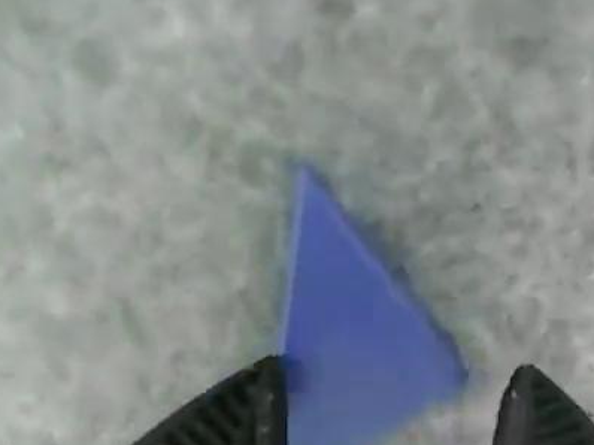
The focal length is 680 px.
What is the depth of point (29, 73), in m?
0.109
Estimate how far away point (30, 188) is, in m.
0.117
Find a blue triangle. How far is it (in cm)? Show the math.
Pixel: (360, 403)
Edge pixels: (281, 331), (456, 349)
Size in pixels = √((456 - 281)² + (349 - 331)²) = 176 px
Physical size ≈ 3.2 cm
Depth = focal length × physical size / size in pixels = 680 × 3.2 / 176 = 12.4 cm
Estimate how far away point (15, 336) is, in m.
0.128
